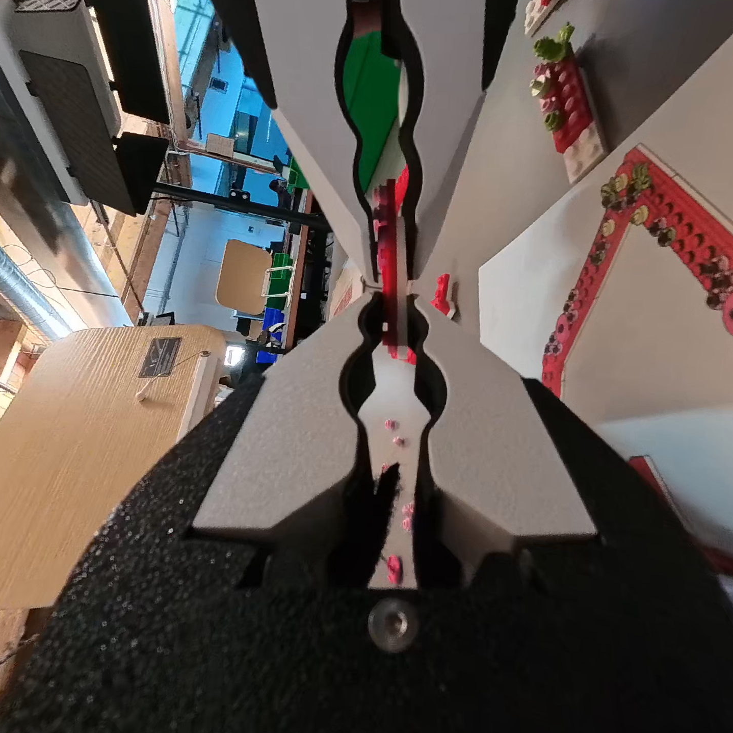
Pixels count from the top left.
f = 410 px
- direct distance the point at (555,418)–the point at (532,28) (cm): 21
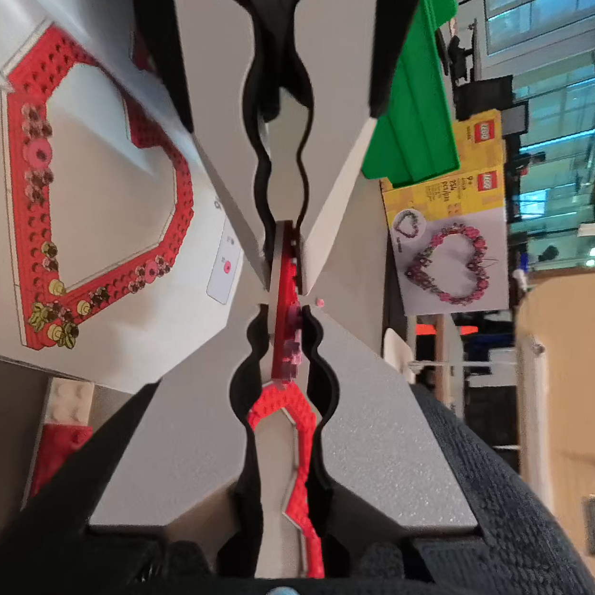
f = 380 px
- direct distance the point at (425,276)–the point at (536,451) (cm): 26
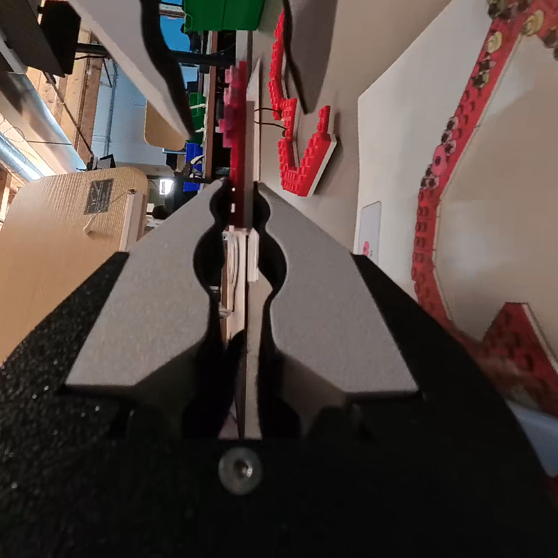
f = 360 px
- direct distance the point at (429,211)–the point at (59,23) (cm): 80
